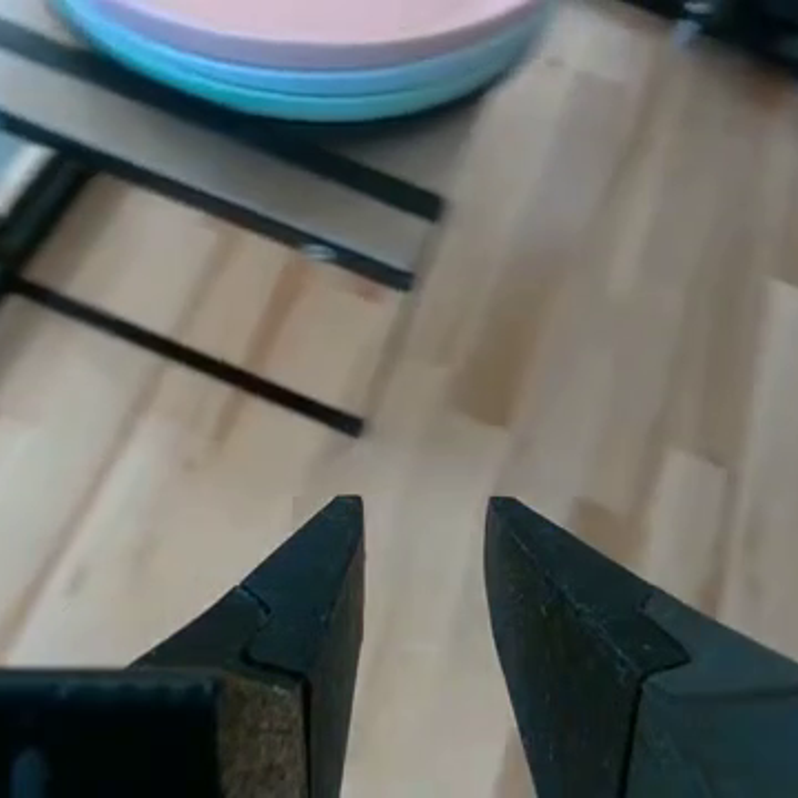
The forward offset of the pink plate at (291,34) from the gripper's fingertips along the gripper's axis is 122 mm.
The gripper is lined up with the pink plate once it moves 32 mm left and 84 mm up.
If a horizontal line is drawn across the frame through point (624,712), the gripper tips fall above it.
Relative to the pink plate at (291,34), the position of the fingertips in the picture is lower.
